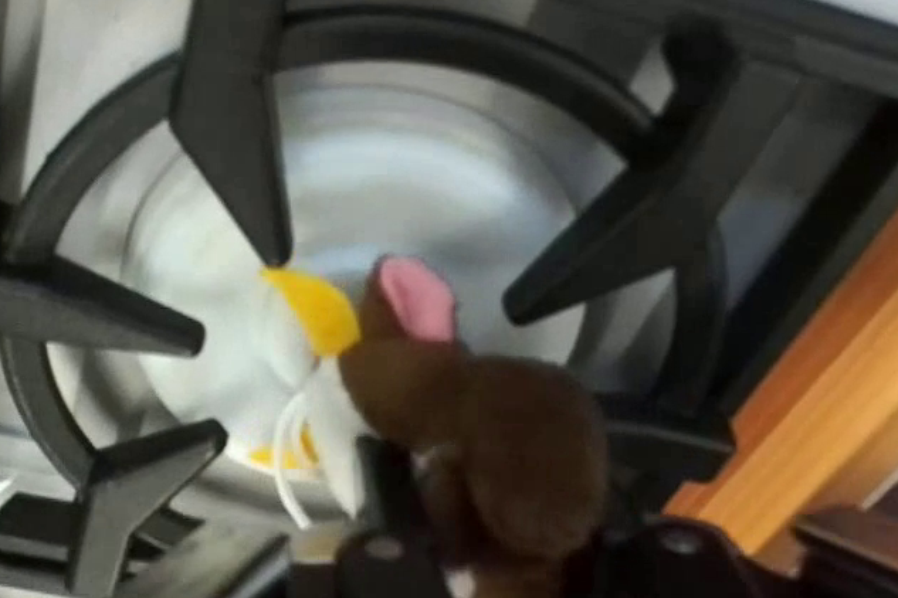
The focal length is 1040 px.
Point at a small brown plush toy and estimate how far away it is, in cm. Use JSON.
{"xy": [492, 415], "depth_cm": 14.3}
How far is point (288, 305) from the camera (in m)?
0.165
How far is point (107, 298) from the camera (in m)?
0.157
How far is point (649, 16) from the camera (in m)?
0.135
